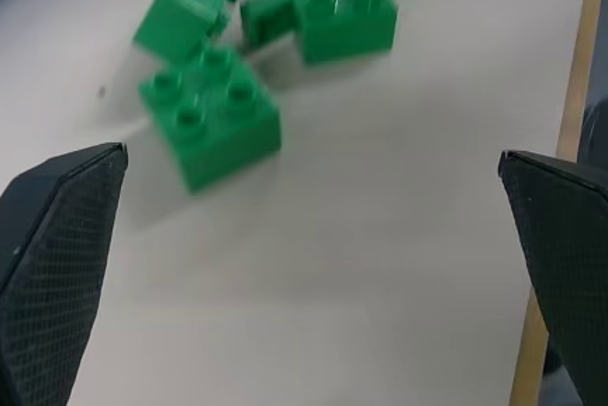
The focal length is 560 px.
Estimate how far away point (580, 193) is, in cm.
7.9
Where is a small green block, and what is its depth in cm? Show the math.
Position in the image: (209, 106)
Opposite edges: (189, 63), (241, 166)
Apparent span = √((241 - 189)² + (166 - 63)²) = 115 px
True span ≈ 3.5 cm
Distance from the camera = focal length × true span / apparent span = 560 × 3.5 / 115 = 17.0 cm
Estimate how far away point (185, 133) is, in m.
0.149
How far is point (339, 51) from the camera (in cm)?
18.2
